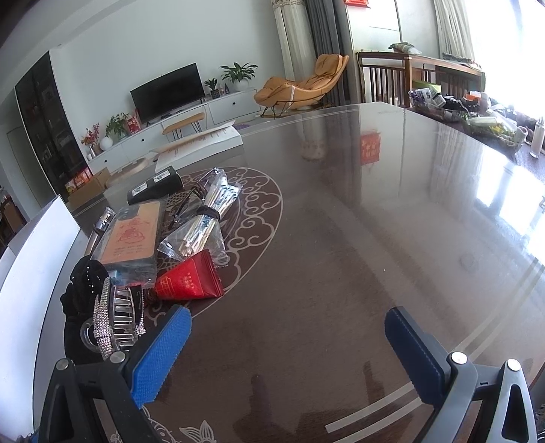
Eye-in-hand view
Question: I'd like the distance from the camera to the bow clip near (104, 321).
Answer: Close to 13.5cm.

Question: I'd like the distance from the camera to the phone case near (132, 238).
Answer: Close to 25.4cm.

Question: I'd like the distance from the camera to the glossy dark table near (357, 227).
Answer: Close to 22.9cm.

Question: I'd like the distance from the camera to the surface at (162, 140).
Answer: Close to 254.3cm.

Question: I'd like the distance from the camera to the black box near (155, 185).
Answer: Close to 36.0cm.

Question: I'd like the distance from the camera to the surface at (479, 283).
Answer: Close to 14.0cm.

